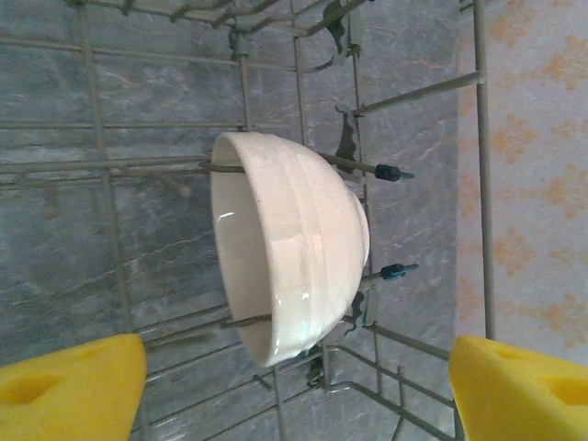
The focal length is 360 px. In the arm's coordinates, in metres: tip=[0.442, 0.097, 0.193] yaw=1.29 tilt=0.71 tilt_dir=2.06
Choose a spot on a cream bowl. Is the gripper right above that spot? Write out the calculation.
Cream bowl: pixel (294, 247)
Where the gripper would land: (163, 273)
Error right in the picture ≈ 0.020 m
Error up in the picture ≈ 0.025 m
Picture right, in the arm's axes = (cos(yaw), sin(yaw)) = (cos(1.29), sin(1.29)) = (0.277, 0.961)
Picture up, in the arm's axes = (-sin(yaw), cos(yaw)) = (-0.961, 0.277)
Move = error right * picture right + error up * picture up = 0.020 * (0.277, 0.961) + 0.025 * (-0.961, 0.277) = (-0.018, 0.026) m
New position = tip + move = (0.442, 0.097) + (-0.018, 0.026) = (0.424, 0.123) m
Distance to move = sqrt((-0.018)^2 + 0.026^2) = 0.032 m
Lined up (within 0.02 m)? 0.032 >= 0.02, so no
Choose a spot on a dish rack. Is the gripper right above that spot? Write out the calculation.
Dish rack: pixel (108, 191)
Where the gripper would land: (163, 273)
Error right in the picture ≈ -0.034 m
Error up in the picture ≈ 0.054 m
Picture right, in the arm's axes = (cos(yaw), sin(yaw)) = (cos(1.29), sin(1.29)) = (0.277, 0.961)
Picture up, in the arm's axes = (-sin(yaw), cos(yaw)) = (-0.961, 0.277)
Move = error right * picture right + error up * picture up = -0.034 * (0.277, 0.961) + 0.054 * (-0.961, 0.277) = (-0.061, -0.018) m
New position = tip + move = (0.442, 0.097) + (-0.061, -0.018) = (0.381, 0.079) m
Distance to move = sqrt((-0.061)^2 + (-0.018)^2) = 0.064 m
Lined up (within 0.02 m)? 0.064 >= 0.02, so no
